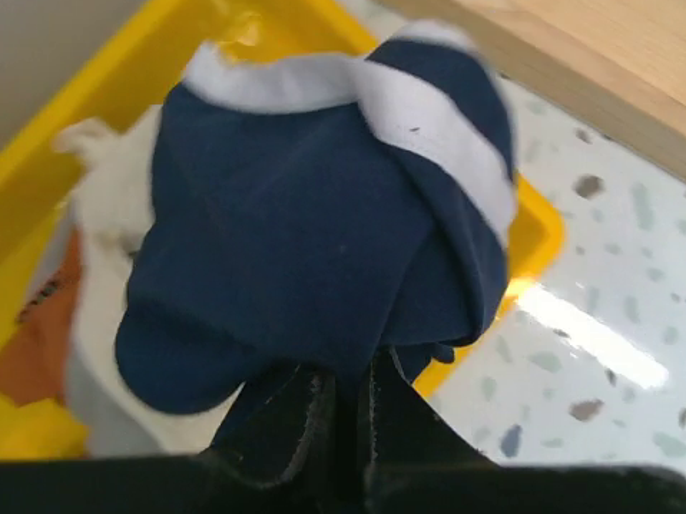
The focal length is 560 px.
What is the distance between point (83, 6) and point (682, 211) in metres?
0.382

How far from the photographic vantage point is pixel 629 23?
1.131 feet

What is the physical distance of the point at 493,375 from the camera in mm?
352

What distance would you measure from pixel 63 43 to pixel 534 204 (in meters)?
0.268

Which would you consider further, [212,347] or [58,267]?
[58,267]

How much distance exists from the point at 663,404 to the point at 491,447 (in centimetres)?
11.8

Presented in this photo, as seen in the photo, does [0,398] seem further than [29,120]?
Yes

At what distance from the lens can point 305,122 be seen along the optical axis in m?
0.142

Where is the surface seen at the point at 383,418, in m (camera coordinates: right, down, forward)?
(0.006, 0.025, 0.088)

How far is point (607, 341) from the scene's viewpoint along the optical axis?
0.351 metres

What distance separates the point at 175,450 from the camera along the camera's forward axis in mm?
255

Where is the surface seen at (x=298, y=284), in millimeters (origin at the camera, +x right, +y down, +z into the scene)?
(-10, 6, 129)

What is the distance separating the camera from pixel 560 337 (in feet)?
1.153

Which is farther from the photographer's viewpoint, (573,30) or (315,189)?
(573,30)

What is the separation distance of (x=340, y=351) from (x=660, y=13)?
355 millimetres

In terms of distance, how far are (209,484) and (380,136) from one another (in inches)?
4.20

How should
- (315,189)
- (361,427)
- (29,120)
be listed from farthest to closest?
(29,120)
(315,189)
(361,427)

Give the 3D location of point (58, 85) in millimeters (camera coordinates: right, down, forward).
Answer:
(-156, -94, 316)

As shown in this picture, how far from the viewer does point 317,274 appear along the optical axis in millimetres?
129

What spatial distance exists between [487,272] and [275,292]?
0.053 metres

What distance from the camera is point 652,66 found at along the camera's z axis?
344 millimetres

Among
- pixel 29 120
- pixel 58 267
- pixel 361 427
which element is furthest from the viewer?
pixel 58 267

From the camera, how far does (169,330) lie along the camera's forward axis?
14.4 cm
